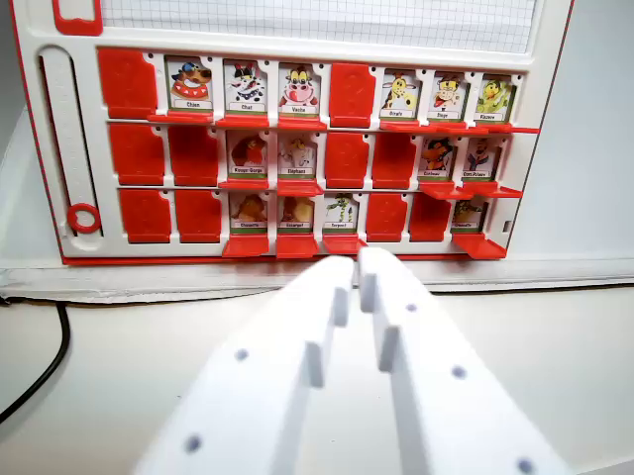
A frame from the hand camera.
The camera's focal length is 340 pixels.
Which is more close to camera, the spot at pixel (483, 426) or the spot at pixel (263, 142)?
Answer:
The spot at pixel (483, 426) is closer to the camera.
What's the range from the camera to the spot at pixel (598, 147)? Round it.
Answer:
About 0.33 m.
Please tell me the depth of the spot at pixel (61, 290) as seen from the camera. Round it.
Answer:
It's roughly 0.23 m from the lens.
